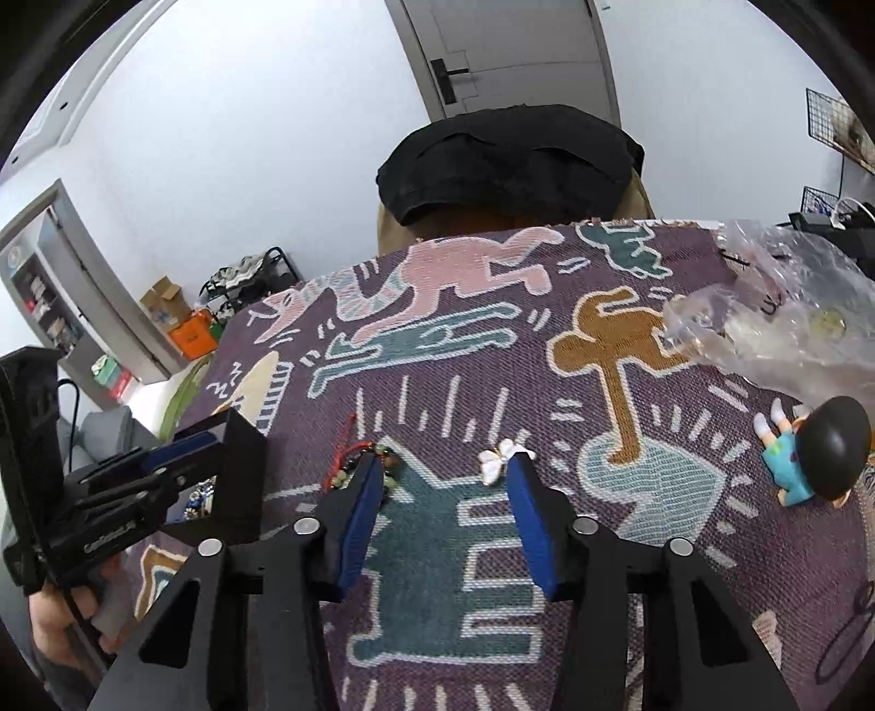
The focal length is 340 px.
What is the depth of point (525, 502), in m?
0.094
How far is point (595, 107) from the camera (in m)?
1.070
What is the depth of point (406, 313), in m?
0.387
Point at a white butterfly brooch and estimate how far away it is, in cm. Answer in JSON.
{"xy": [493, 460], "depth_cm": 23.3}
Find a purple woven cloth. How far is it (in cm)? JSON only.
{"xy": [454, 347], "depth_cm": 32.6}
